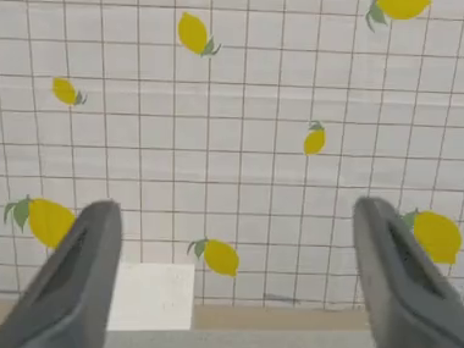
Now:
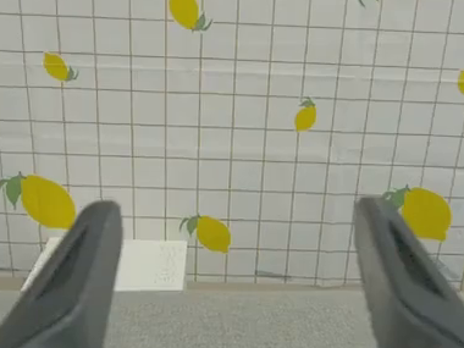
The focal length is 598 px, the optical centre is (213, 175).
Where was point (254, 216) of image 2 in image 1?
[262, 240]
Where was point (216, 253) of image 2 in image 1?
[224, 276]
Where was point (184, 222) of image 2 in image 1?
[192, 246]
